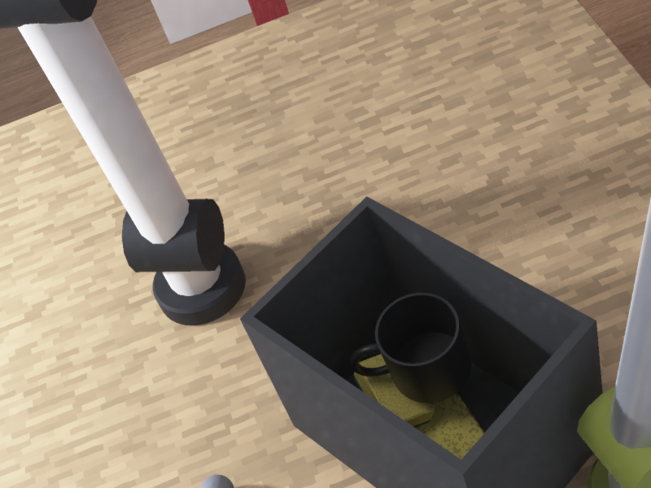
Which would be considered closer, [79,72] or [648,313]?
[648,313]

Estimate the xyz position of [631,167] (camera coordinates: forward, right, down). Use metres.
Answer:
(1.417, 0.402, -0.101)

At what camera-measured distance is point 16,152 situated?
1.74 metres

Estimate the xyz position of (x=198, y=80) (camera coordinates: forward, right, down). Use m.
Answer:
(1.751, -0.207, -0.265)

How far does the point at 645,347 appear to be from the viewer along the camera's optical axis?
90.3cm

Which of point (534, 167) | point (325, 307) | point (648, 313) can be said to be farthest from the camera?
point (534, 167)

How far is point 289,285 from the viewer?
1142 millimetres

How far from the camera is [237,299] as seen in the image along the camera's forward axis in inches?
55.99

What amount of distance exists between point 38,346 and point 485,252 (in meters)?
0.61

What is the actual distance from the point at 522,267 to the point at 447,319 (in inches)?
8.60

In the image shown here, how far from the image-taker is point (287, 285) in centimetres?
114.0

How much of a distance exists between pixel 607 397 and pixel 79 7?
0.64 meters

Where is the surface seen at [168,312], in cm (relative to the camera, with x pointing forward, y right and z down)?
(141.6, -20.7, 9.0)

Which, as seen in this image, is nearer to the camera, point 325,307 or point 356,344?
point 325,307

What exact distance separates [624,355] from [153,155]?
58.3 cm

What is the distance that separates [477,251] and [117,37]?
6.247 feet

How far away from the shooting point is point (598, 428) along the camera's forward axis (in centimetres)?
102.8

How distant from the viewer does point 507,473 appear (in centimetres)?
102.2

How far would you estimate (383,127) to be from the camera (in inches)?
62.13

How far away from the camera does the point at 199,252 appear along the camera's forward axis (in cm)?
132.3

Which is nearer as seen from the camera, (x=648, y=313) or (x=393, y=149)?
(x=648, y=313)

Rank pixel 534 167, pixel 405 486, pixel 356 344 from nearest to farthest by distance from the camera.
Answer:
pixel 405 486
pixel 356 344
pixel 534 167

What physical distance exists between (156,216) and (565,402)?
0.53 m
